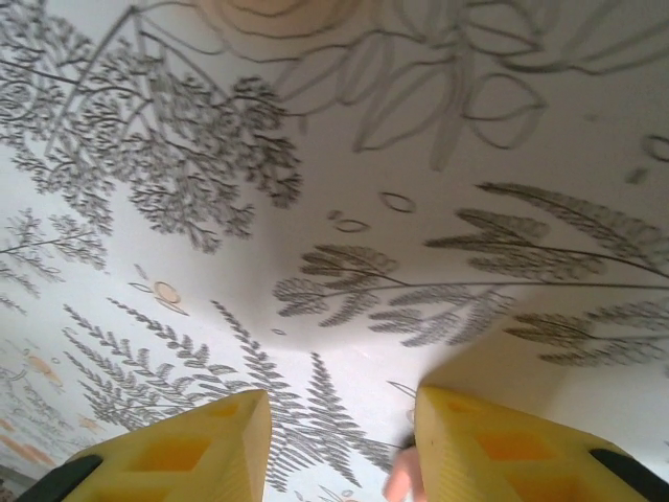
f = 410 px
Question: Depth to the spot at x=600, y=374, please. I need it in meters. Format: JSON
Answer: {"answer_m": 0.070}

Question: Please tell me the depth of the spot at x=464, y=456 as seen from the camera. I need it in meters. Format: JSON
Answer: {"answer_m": 0.062}

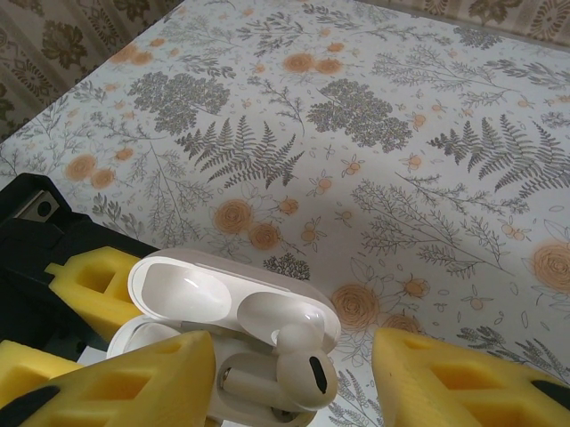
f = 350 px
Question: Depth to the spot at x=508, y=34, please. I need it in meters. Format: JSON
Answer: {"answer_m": 0.447}

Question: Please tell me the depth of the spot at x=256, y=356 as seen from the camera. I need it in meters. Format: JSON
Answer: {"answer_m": 0.093}

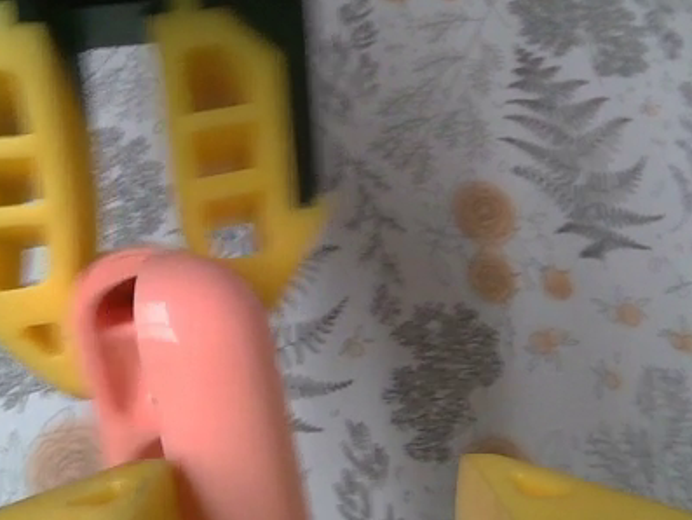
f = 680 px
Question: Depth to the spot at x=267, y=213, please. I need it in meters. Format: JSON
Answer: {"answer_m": 0.113}

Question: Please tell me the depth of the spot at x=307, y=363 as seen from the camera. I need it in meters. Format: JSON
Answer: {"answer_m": 0.334}

